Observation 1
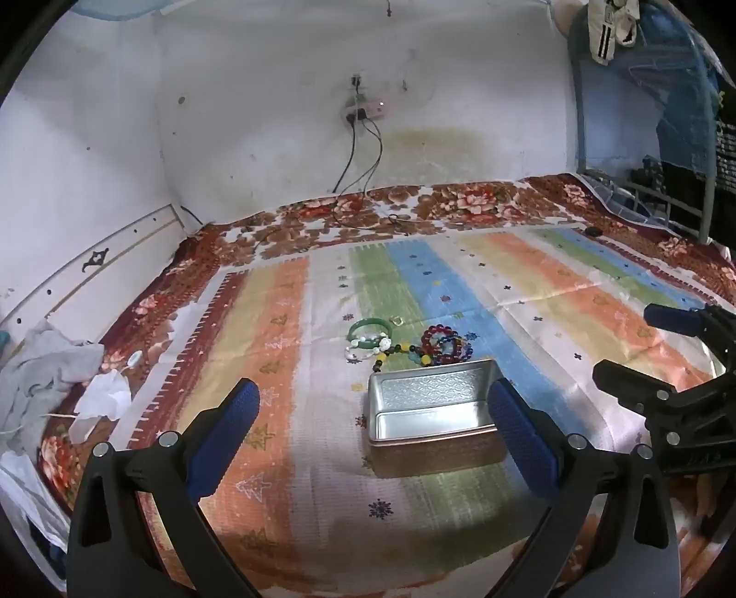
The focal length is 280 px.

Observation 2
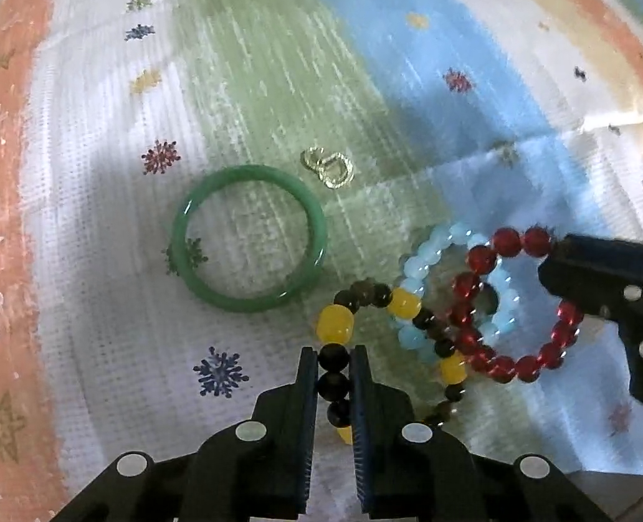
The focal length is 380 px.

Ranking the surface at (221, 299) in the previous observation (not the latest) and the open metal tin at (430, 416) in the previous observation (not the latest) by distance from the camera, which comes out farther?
the surface at (221, 299) in the previous observation (not the latest)
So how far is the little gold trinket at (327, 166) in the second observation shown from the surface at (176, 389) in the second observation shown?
13.1 cm
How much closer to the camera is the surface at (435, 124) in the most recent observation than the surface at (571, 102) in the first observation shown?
75.1 cm
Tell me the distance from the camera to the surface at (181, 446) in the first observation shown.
6.2 cm
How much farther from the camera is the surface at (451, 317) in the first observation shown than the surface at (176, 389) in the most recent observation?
33.2 cm
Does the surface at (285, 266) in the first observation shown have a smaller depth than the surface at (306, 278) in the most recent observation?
no
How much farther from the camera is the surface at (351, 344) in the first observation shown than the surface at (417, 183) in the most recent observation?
25.7 cm
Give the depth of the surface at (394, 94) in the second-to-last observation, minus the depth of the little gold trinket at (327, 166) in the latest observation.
77.9 cm
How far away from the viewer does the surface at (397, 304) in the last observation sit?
15.3 cm
